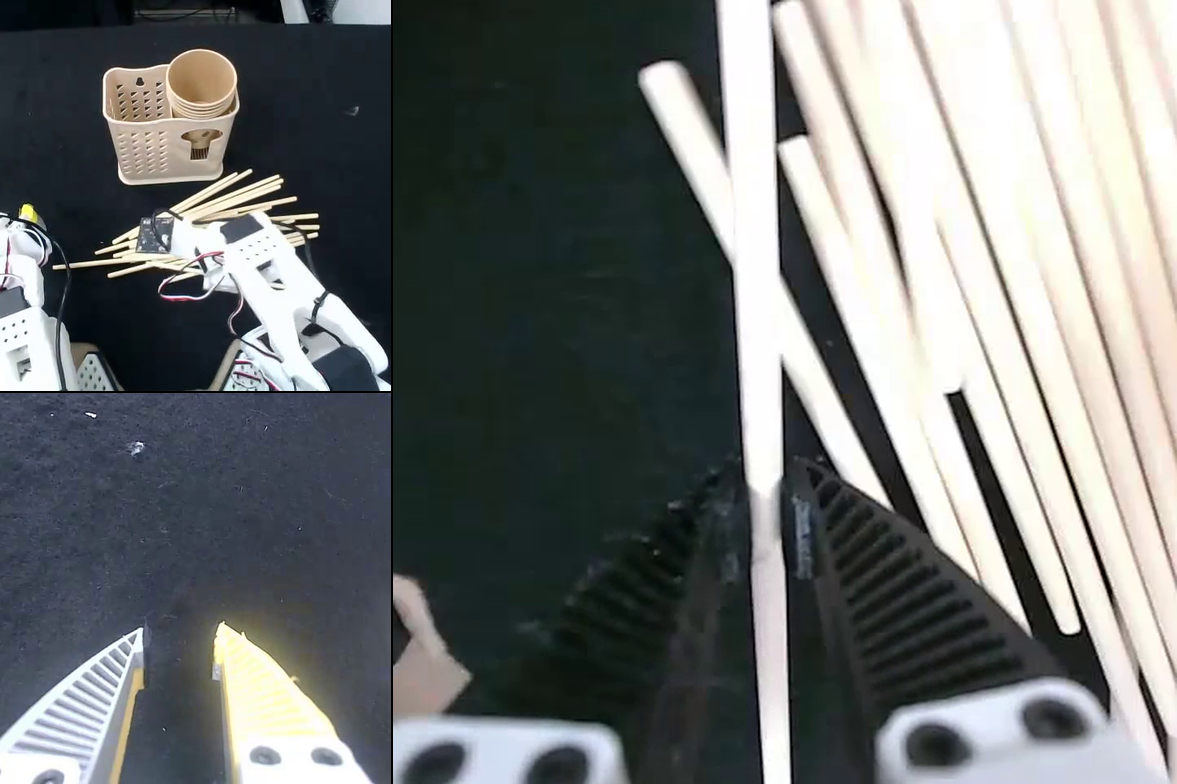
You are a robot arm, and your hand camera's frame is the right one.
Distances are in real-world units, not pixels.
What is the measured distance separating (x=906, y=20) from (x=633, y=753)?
10.0 centimetres

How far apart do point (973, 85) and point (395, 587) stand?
0.459 feet

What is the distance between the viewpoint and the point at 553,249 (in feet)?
0.404

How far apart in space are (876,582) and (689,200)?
0.065 meters

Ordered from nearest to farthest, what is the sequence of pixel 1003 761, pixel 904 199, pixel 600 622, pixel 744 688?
pixel 1003 761, pixel 600 622, pixel 904 199, pixel 744 688

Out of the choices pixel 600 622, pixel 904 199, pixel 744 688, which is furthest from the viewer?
pixel 744 688

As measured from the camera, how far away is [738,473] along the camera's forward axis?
0.422 feet

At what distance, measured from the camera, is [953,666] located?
87 mm

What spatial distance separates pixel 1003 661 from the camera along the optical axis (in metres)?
0.087

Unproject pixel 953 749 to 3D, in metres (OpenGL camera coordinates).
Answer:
(0.017, -0.036, -0.076)

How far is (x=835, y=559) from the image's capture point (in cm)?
10.8

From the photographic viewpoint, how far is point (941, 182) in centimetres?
11.6

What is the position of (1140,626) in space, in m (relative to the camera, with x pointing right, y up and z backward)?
(0.073, -0.048, -0.152)

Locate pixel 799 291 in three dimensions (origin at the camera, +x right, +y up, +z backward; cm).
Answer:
(0.2, 1.7, -12.5)

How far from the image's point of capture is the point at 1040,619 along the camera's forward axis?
0.510 feet

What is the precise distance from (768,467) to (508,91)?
0.231 ft

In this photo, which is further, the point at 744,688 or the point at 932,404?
the point at 744,688

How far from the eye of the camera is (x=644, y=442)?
5.44 inches

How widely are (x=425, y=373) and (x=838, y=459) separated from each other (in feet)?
0.239

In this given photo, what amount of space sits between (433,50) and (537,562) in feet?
0.298

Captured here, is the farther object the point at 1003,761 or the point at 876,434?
the point at 876,434

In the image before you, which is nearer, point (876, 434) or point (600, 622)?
point (600, 622)

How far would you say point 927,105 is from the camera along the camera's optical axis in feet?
0.366
